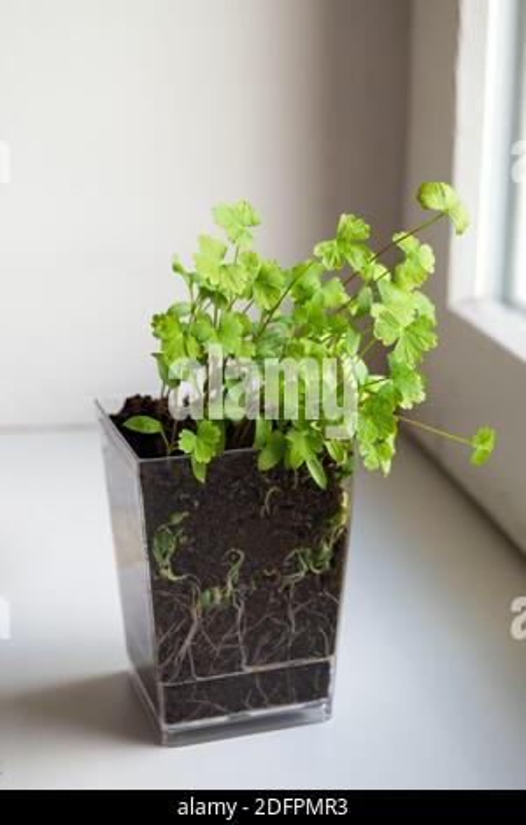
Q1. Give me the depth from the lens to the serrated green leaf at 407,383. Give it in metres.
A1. 0.840 metres

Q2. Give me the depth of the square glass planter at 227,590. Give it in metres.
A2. 0.869 metres

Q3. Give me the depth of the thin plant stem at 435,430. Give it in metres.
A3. 0.847 metres

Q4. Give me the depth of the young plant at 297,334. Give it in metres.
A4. 0.883 metres

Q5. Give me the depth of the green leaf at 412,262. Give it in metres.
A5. 0.841 metres

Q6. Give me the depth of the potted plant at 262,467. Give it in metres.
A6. 0.843 metres

